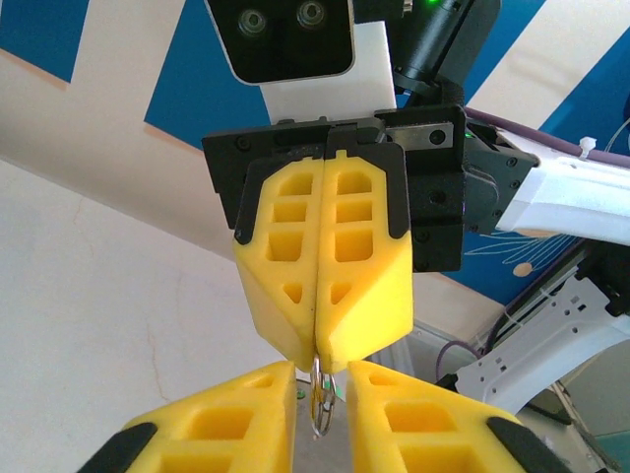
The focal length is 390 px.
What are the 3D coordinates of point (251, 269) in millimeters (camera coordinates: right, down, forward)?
(-17, 9, 105)

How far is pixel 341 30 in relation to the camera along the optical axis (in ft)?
0.396

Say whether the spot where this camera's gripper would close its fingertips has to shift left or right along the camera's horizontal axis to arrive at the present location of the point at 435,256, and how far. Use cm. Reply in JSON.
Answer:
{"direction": "right", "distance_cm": 4.9}

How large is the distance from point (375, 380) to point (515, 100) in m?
0.624

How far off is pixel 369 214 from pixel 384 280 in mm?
24

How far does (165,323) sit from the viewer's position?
49.7 cm

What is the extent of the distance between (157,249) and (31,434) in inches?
11.51

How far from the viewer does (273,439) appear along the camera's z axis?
61 millimetres

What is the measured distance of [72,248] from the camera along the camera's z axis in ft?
1.670

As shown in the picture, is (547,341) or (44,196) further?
(44,196)

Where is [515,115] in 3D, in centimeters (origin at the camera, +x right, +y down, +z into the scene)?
(30.9, -18.6, 59.4)

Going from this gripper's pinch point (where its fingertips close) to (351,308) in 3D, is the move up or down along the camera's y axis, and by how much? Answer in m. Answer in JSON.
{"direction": "up", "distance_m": 0.017}

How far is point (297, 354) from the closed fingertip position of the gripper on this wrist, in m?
0.009

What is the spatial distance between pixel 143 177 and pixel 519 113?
0.614 meters

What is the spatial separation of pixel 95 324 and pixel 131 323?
1.54 inches

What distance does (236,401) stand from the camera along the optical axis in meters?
0.072

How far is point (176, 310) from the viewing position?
20.51 inches

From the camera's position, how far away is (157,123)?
23.63 inches

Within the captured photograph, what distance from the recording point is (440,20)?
18.4cm

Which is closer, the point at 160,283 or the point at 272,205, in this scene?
the point at 272,205

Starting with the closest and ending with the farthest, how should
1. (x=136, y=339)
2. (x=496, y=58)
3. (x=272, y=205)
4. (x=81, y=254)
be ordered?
(x=272, y=205) → (x=136, y=339) → (x=81, y=254) → (x=496, y=58)

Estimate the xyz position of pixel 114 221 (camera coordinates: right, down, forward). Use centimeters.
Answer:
(-30.6, -2.2, 58.6)

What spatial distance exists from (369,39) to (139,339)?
0.444 metres

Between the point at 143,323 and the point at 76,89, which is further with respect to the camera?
the point at 76,89

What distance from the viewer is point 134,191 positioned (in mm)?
663

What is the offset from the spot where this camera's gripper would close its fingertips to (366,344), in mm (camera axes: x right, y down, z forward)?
(12, -7, 8)

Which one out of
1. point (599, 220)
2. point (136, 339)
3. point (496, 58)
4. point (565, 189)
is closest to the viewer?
point (565, 189)
